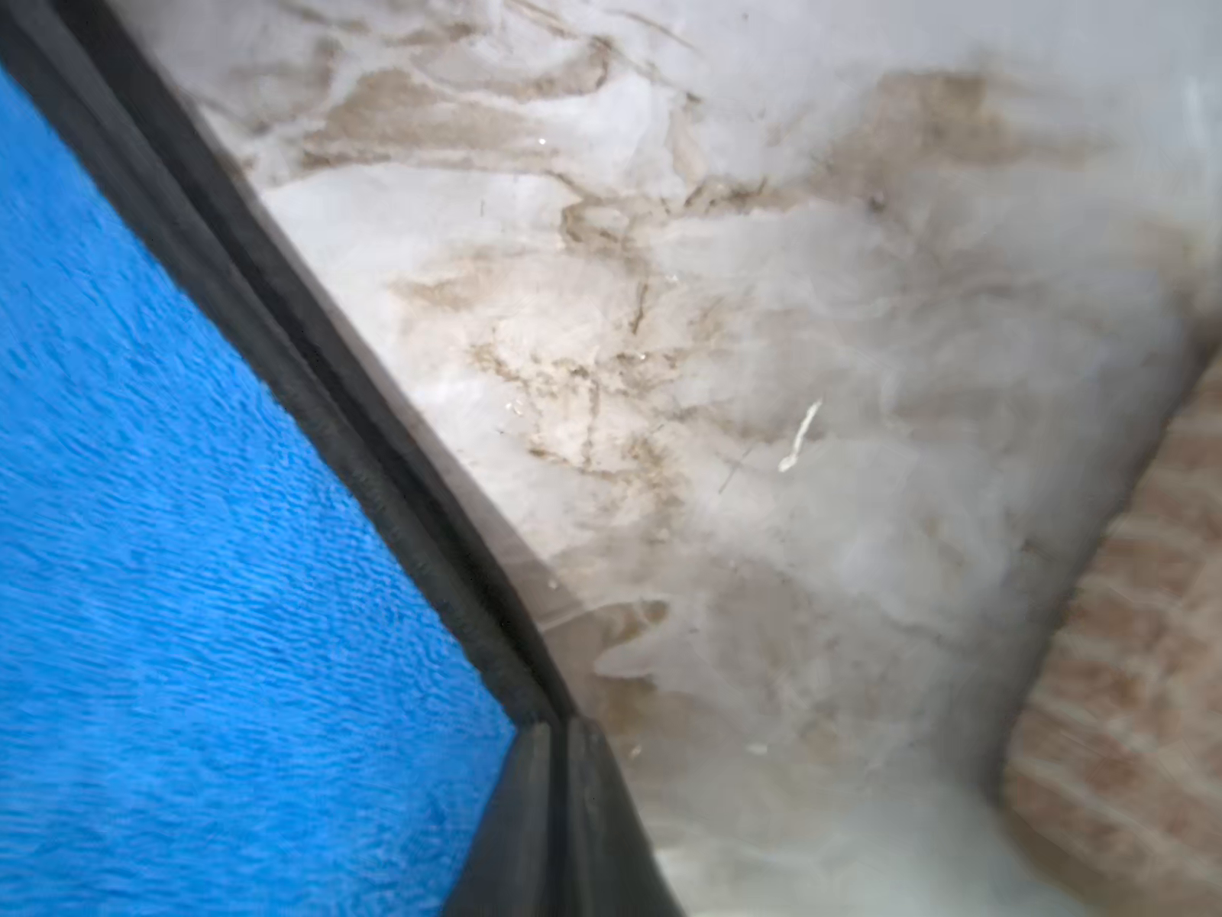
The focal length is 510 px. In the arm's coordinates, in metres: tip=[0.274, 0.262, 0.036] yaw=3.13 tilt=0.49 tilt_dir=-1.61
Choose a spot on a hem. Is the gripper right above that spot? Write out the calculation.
Hem: at (329, 380)
Where the gripper would land: (563, 747)
Offset right in the image ≈ -0.050 m
Offset up in the image ≈ 0.065 m
Image right, in the arm's axes = (cos(yaw), sin(yaw)) = (cos(3.13), sin(3.13)) = (-1.000, 0.012)
Image up, in the arm's axes = (-sin(yaw), cos(yaw)) = (-0.012, -1.000)
Move = offset right × image right + offset up × image up = -0.050 × (-1.000, 0.012) + 0.065 × (-0.012, -1.000) = (0.049, -0.066) m
Target = tip + move = (0.274, 0.262) + (0.049, -0.066) = (0.323, 0.196) m
Length of the move = √(0.049² + (-0.066)²) = 0.082 m
Lined up (within 0.02 m)? 0.082 ≥ 0.02, so no
